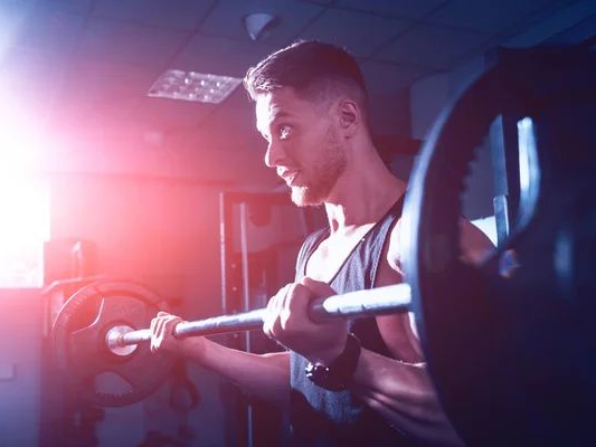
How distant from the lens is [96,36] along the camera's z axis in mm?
3228

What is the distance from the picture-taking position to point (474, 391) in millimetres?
459

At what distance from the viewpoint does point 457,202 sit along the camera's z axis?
1.53 ft

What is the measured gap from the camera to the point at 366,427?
3.30 feet

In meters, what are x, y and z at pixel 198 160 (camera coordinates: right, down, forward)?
(-0.96, -0.61, 5.51)

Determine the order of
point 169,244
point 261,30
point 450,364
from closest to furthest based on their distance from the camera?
point 450,364, point 261,30, point 169,244

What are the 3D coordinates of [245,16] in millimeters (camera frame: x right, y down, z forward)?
(-285, -1124, 3100)

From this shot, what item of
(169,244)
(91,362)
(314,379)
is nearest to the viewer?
(314,379)

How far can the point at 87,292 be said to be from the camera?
1.76m

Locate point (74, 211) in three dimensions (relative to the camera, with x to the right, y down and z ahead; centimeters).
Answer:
(-190, -10, 488)

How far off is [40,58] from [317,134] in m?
2.80

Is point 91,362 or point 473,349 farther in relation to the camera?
point 91,362

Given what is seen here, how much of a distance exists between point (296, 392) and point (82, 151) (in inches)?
166

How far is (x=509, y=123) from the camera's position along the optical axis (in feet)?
1.91

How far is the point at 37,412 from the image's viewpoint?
4295 millimetres

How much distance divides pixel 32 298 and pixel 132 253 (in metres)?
0.91

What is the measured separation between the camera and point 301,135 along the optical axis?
122 cm

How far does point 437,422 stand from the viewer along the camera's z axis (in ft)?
2.81

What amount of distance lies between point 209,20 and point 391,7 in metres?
0.99

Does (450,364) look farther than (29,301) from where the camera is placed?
No

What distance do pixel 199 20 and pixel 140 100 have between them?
1.26 metres

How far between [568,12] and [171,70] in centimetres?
242
